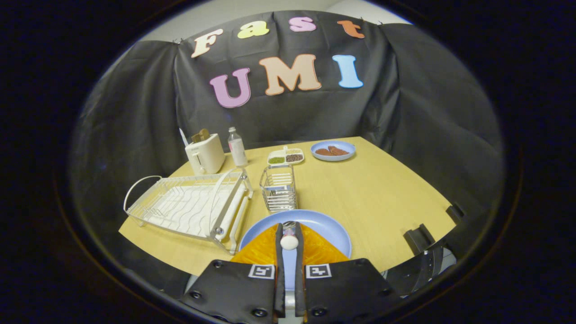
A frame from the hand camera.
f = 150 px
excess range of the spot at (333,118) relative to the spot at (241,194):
17.9 inches
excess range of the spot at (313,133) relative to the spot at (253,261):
33.8 inches
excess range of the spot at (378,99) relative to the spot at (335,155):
7.2 inches
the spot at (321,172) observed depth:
20.3 inches
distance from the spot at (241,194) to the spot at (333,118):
30.4 inches
